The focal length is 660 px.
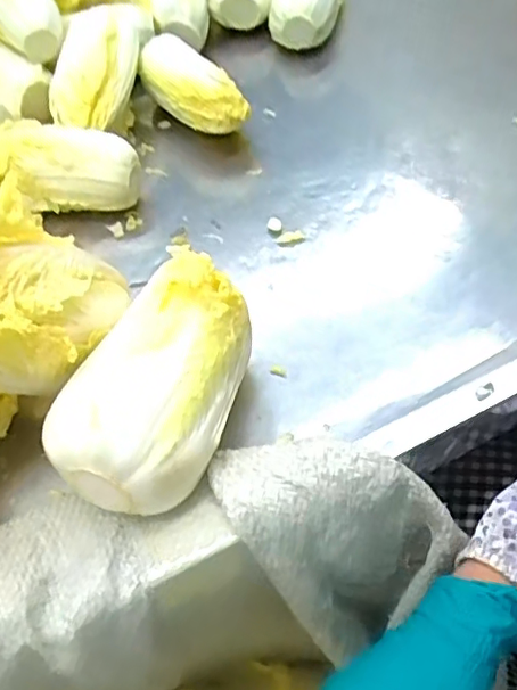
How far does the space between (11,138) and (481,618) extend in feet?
1.39

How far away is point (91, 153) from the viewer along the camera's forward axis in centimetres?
47.4

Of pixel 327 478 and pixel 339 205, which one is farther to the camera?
pixel 339 205

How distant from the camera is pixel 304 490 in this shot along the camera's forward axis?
12.03 inches

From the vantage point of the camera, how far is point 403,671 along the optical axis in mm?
277

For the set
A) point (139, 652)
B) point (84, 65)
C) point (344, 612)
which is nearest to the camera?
point (139, 652)

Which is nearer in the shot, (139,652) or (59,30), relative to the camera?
(139,652)

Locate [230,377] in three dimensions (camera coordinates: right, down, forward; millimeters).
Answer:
(-13, 18, 337)

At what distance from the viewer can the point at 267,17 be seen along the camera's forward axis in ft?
1.97

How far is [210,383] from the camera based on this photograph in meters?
0.32

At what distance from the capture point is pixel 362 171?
19.74 inches

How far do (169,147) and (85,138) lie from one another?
8.9 cm

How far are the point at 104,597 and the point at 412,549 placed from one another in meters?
0.17

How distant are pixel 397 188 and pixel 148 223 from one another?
0.17 meters

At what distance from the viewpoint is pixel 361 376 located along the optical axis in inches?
15.45

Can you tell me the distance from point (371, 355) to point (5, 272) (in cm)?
20.3

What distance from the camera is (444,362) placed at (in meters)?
0.40

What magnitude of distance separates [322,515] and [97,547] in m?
0.11

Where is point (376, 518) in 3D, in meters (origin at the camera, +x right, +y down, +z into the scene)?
(0.060, 0.088, 0.323)

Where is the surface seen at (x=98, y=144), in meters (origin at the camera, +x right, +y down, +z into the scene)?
(-0.101, -0.124, 0.475)

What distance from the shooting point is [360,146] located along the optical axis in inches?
20.50

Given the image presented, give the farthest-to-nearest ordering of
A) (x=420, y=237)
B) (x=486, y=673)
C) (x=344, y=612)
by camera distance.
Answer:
1. (x=420, y=237)
2. (x=344, y=612)
3. (x=486, y=673)

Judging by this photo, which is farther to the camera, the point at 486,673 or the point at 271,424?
the point at 271,424
